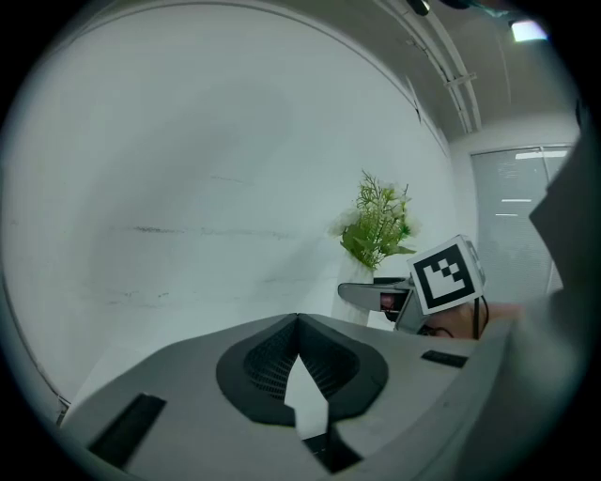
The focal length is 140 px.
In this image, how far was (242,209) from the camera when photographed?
0.302 m

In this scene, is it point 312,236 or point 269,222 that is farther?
point 312,236

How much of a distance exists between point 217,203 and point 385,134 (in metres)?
0.780

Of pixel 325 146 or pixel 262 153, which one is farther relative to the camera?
pixel 325 146

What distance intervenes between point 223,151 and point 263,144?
9.9cm

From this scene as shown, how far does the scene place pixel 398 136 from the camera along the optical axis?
1.967 feet

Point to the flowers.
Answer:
(377, 225)

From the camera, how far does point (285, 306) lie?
0.365 meters

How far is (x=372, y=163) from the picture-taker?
0.488 metres

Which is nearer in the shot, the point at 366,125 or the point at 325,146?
the point at 325,146

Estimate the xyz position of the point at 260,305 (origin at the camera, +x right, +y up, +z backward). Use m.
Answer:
(-0.104, -0.166, -0.336)

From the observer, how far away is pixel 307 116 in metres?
0.356

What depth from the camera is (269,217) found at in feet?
1.081

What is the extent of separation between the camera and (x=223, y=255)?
289 millimetres

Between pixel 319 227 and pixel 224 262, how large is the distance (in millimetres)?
258

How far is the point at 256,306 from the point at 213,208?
0.842 feet

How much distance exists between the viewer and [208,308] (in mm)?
279

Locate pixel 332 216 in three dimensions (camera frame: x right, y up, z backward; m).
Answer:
(0.094, 0.072, -0.412)
